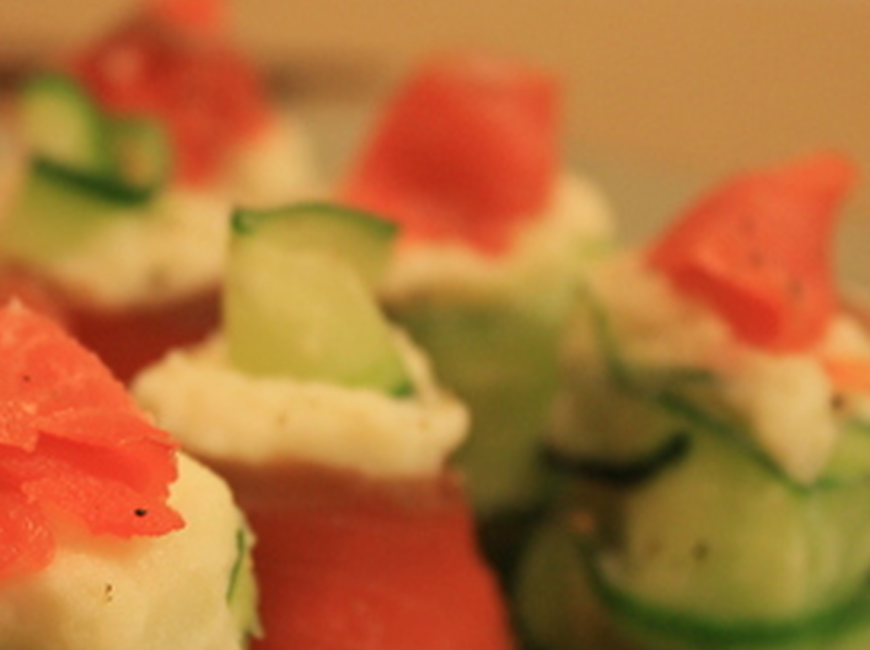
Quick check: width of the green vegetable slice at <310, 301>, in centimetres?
1.7 cm.
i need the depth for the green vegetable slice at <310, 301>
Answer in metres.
0.199 m.
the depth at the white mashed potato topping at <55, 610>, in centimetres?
16.7 cm.
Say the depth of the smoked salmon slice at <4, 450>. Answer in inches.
6.7 in.
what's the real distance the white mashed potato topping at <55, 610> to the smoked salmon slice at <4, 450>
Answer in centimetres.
1.3 cm.
